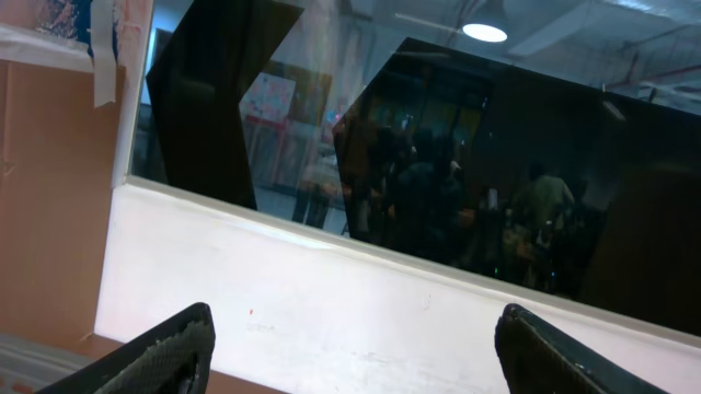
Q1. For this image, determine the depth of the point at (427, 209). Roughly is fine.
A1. approx. 74 centimetres

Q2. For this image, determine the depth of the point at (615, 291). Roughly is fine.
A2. approx. 75 centimetres

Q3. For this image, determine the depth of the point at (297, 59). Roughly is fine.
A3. approx. 70 centimetres

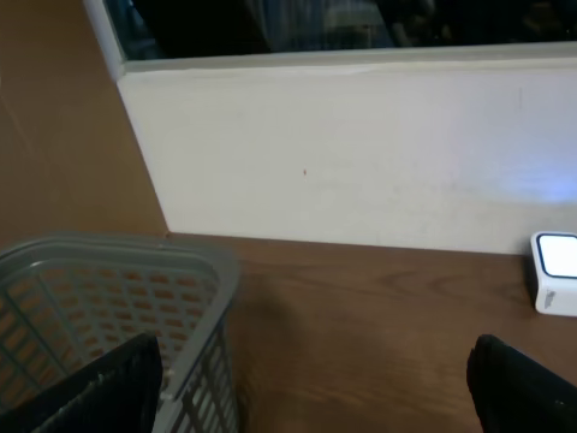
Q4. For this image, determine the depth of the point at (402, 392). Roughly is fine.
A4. approx. 54 centimetres

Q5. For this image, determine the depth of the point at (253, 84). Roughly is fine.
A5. approx. 69 centimetres

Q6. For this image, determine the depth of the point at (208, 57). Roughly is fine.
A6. approx. 72 centimetres

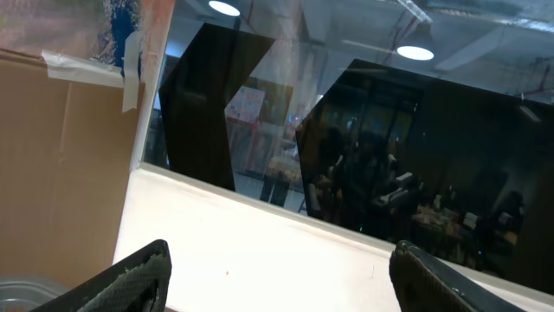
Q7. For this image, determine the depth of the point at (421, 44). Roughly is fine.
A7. approx. 67 centimetres

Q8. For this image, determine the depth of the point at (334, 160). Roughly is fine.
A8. approx. 73 centimetres

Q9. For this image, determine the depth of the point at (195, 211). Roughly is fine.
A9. approx. 77 centimetres

